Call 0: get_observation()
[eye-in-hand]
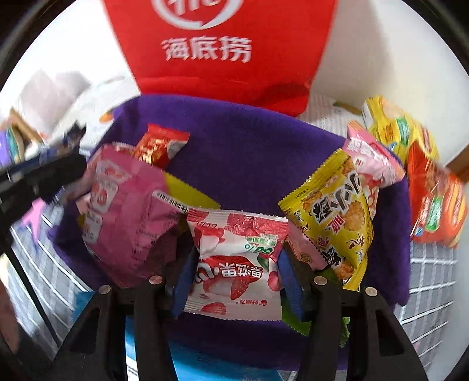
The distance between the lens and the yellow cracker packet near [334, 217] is 100 mm.
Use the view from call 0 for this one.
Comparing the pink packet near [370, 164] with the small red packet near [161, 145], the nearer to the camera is the pink packet.
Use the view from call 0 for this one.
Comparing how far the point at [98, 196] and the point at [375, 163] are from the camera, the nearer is the point at [98, 196].
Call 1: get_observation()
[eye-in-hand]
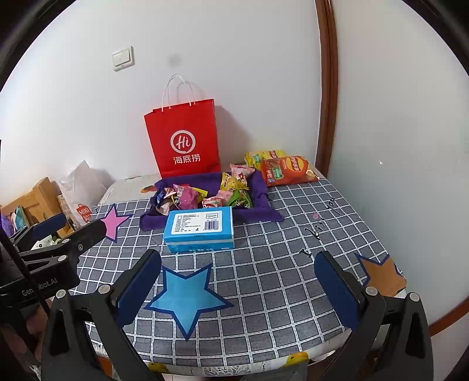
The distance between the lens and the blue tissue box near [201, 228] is 380 mm.
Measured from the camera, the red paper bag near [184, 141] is 552 mm away.
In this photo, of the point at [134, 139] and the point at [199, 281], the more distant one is the point at [134, 139].
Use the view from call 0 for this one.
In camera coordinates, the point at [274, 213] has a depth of 155 mm.
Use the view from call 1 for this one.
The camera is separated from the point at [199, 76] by 527 mm.
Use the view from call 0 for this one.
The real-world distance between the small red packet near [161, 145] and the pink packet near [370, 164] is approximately 188 mm.
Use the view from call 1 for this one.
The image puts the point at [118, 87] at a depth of 475 mm.
